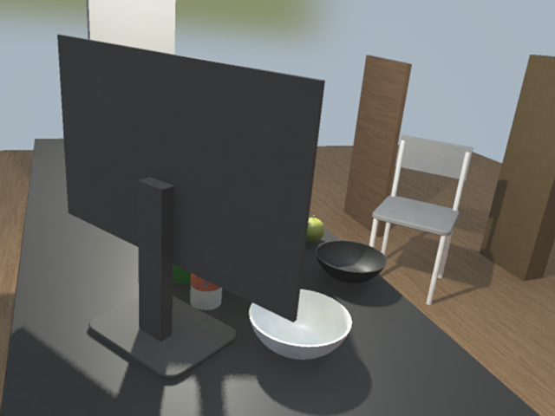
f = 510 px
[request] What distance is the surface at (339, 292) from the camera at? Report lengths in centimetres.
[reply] 108.5cm.
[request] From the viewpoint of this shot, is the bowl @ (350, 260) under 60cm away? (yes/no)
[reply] No.
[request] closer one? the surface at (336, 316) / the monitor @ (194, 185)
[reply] The monitor @ (194, 185).
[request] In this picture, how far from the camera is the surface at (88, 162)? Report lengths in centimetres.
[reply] 90.4cm.
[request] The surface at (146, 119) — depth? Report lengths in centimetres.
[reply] 78.6cm.
